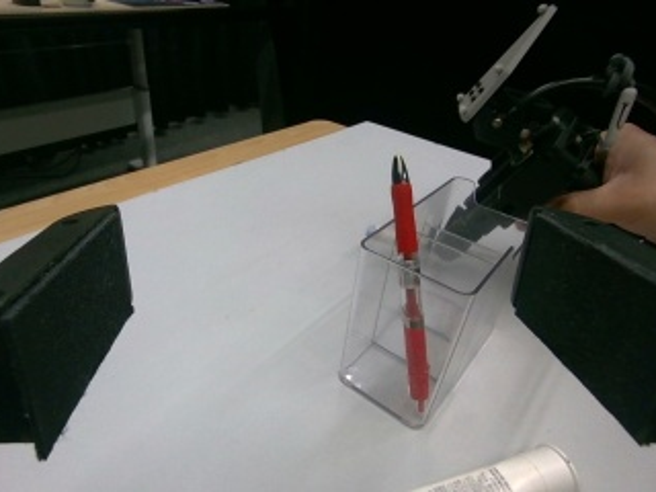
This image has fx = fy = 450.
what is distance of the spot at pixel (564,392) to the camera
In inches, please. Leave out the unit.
11.8
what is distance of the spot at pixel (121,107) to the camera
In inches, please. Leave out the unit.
70.5
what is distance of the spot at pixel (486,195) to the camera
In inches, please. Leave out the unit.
14.7
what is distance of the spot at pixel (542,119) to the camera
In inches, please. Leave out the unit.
12.2
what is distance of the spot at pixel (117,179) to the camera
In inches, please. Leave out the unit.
21.0
